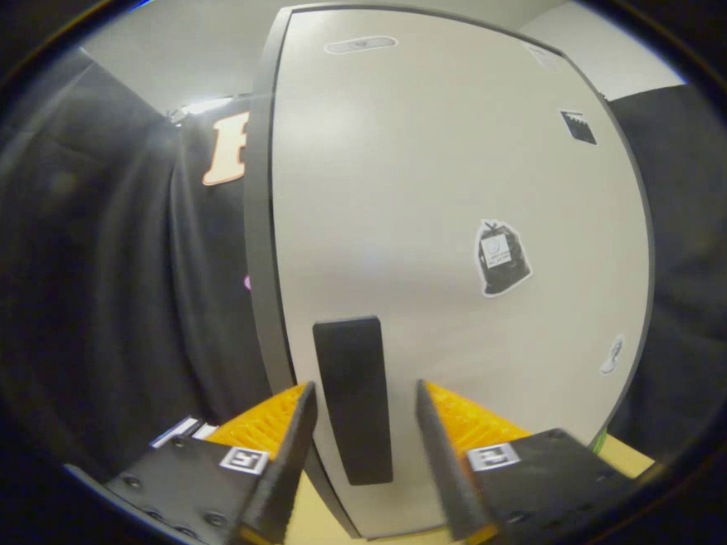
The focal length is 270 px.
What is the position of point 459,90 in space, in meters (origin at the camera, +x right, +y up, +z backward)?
(0.070, 0.157, -0.149)

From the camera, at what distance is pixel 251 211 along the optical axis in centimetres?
14.7

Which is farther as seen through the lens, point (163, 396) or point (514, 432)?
point (163, 396)

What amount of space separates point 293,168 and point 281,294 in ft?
0.276

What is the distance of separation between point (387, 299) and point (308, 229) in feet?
0.206

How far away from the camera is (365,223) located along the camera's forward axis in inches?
5.86

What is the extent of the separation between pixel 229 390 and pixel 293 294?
84.6 cm

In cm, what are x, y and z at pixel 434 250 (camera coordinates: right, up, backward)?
(4.0, 1.5, -15.1)

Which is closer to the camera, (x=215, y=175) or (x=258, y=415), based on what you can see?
(x=258, y=415)

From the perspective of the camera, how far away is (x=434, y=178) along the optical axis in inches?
5.91

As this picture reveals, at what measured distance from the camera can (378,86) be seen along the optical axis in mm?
147

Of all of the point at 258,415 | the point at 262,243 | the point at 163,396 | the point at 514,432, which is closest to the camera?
the point at 514,432

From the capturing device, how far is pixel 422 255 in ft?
0.495

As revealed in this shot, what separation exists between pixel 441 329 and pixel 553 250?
0.103 meters

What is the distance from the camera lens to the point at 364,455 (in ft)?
0.456

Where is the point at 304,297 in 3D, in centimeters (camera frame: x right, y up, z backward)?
(-3.3, -1.6, -14.8)

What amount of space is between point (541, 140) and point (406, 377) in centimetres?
22.0

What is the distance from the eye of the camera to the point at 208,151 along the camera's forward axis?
710 mm

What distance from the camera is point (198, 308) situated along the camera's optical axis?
752 millimetres

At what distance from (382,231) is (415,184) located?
0.039 m

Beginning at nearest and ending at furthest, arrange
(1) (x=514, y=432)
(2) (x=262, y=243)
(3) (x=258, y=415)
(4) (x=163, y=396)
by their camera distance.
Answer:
(1) (x=514, y=432) → (3) (x=258, y=415) → (2) (x=262, y=243) → (4) (x=163, y=396)

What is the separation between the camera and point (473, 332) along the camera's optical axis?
6.04 inches

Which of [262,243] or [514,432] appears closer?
[514,432]
